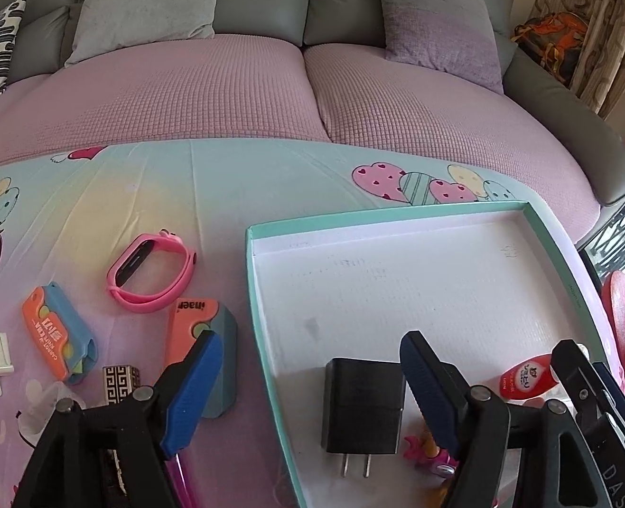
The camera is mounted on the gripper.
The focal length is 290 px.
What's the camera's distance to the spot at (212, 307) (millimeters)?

161

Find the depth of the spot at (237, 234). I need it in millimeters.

213

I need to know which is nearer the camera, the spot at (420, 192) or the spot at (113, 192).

spot at (113, 192)

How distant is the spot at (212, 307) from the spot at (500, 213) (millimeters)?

277

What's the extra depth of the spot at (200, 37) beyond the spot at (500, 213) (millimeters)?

248

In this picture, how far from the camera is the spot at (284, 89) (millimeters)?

398

